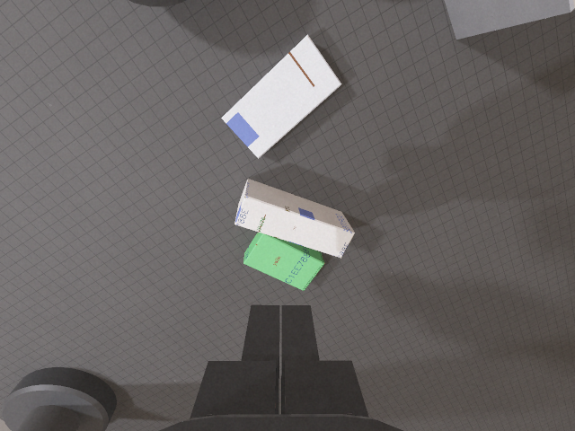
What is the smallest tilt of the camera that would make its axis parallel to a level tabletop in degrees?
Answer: 65
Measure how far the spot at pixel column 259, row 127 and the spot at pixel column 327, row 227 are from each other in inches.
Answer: 3.0
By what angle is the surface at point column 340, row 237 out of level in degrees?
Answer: 0
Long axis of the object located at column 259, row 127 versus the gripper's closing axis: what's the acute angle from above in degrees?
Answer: 41
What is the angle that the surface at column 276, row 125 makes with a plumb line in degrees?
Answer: 90
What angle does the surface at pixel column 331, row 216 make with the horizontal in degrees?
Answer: 90
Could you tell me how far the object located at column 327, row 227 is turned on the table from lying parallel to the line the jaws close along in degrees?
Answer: 21
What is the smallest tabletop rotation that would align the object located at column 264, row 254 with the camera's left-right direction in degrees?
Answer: 32
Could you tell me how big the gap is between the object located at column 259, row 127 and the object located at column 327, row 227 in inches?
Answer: 0.7
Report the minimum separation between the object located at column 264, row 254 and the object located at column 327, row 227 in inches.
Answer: 0.4
